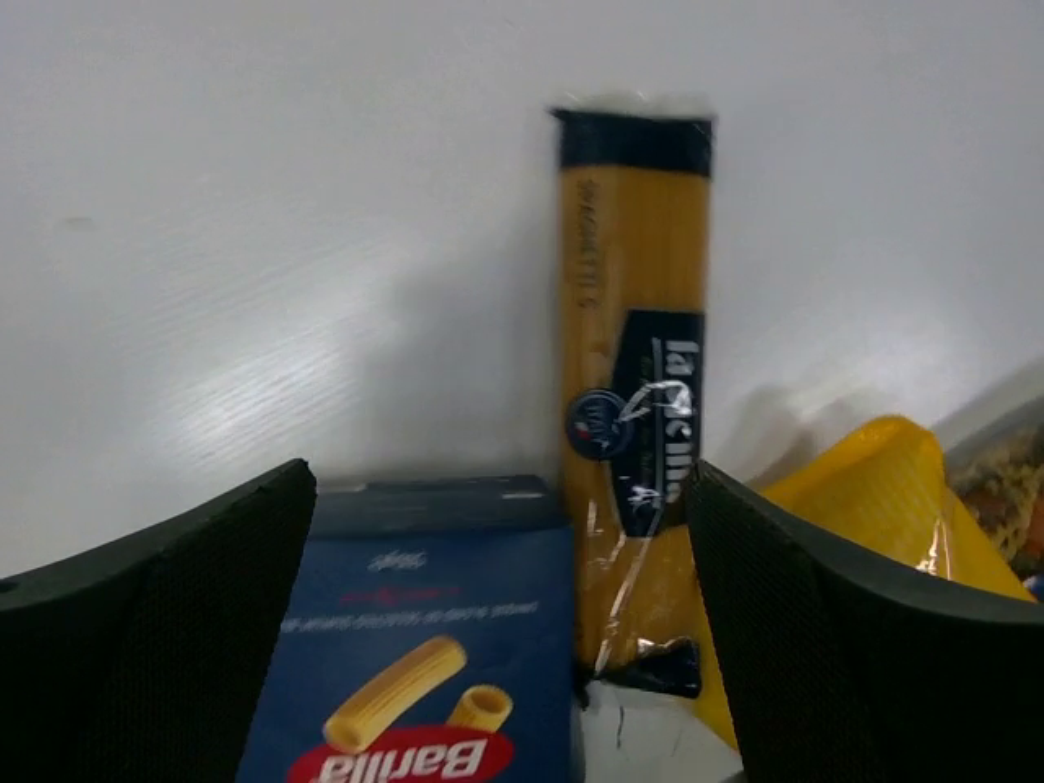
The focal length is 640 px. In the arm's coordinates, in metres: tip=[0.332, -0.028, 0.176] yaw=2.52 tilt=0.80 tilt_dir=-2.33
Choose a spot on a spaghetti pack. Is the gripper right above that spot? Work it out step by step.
Spaghetti pack: pixel (633, 376)
Going straight down, the gripper lands at: (464, 400)
Gap right in the picture ≈ 0.075 m
Gap up in the picture ≈ 0.014 m
Picture right, in the arm's axes = (cos(yaw), sin(yaw)) = (cos(2.52), sin(2.52)) = (-0.813, 0.582)
Picture up, in the arm's axes = (-sin(yaw), cos(yaw)) = (-0.582, -0.813)
Move = gap right × picture right + gap up × picture up = 0.075 × (-0.813, 0.582) + 0.014 × (-0.582, -0.813) = (-0.069, 0.032) m
Goal = tip + move = (0.332, -0.028) + (-0.069, 0.032) = (0.263, 0.004) m
Distance to move = √((-0.069)² + 0.032²) = 0.076 m
Lined up (within 0.02 m)? 0.076 ≥ 0.02, so no
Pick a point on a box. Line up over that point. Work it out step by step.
Box: pixel (426, 653)
Going straight down, the gripper lands at: (464, 400)
Gap right in the picture ≈ -0.017 m
Gap up in the picture ≈ -0.091 m
Picture right, in the arm's axes = (cos(yaw), sin(yaw)) = (cos(2.52), sin(2.52)) = (-0.813, 0.582)
Picture up, in the arm's axes = (-sin(yaw), cos(yaw)) = (-0.582, -0.813)
Move = gap right × picture right + gap up × picture up = -0.017 × (-0.813, 0.582) + (-0.091) × (-0.582, -0.813) = (0.067, 0.064) m
Goal = tip + move = (0.332, -0.028) + (0.067, 0.064) = (0.399, 0.036) m
Distance to move = √(0.067² + 0.064²) = 0.093 m
Lined up before moving (within 0.02 m)? 0.093 ≥ 0.02, so no
